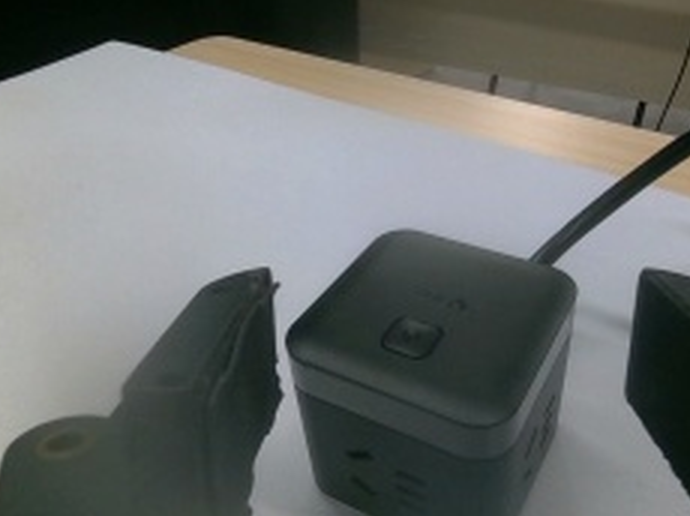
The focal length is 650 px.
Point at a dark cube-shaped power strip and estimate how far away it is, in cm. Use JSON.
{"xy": [430, 343], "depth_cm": 15.3}
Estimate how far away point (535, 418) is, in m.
0.159
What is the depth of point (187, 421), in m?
0.069
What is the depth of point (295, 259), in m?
0.278
